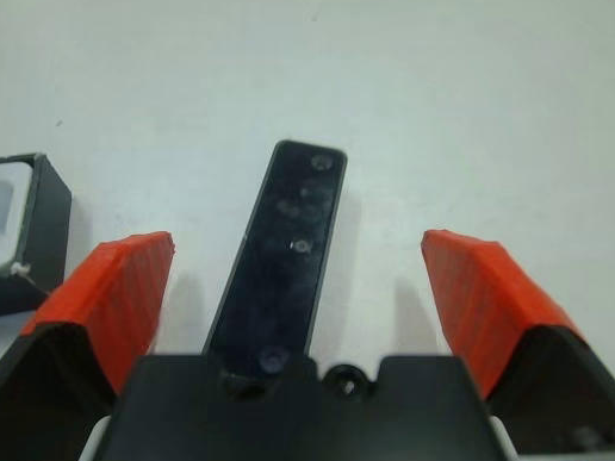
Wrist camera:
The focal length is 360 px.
Q1. the depth at the point at <212, 230>? In centimeters, please.
A1. 13.7 centimetres

Q2. Work out how far the point at <82, 326> is from the camera's viewpoint. In centimeters, please.
A2. 6.7 centimetres

Q3. Which is closer: the point at <499, 145>, the point at <550, 62>?
A3. The point at <499, 145>

Q4. Depth to the point at <130, 231>, please. In centimeters, please.
A4. 13.4 centimetres

